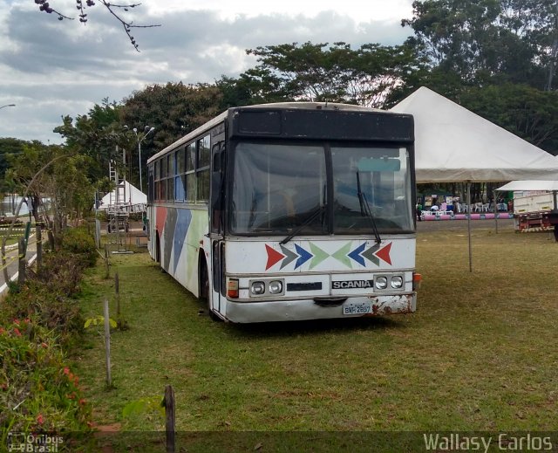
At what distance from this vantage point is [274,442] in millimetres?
4824

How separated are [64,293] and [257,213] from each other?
3943mm

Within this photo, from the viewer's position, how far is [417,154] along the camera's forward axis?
35.6 feet

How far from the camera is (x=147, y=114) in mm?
44594

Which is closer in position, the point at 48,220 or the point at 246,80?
the point at 48,220

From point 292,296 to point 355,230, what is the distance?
3.62 feet

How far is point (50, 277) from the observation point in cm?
1073

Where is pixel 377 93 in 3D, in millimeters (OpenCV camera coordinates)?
(5806, -7844, 39125)

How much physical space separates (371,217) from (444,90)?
1618 inches

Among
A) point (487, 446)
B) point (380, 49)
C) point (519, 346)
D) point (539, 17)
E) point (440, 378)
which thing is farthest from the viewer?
point (539, 17)

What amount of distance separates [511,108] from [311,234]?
45.9 meters

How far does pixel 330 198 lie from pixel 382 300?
4.69ft

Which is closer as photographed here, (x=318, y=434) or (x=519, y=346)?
(x=318, y=434)

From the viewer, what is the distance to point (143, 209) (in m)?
37.1

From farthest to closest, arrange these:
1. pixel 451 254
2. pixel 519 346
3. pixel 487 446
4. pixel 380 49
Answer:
1. pixel 380 49
2. pixel 451 254
3. pixel 519 346
4. pixel 487 446

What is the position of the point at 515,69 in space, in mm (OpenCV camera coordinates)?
(21253, -14090, 59344)

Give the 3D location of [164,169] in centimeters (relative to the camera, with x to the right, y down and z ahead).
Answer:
(-246, -122, 1417)

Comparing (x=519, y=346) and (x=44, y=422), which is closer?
(x=44, y=422)

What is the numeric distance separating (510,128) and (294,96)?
64.6ft

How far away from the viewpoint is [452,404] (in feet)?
18.2

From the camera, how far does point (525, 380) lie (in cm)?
620

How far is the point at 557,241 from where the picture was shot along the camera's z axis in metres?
23.1

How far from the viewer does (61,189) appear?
21047 mm
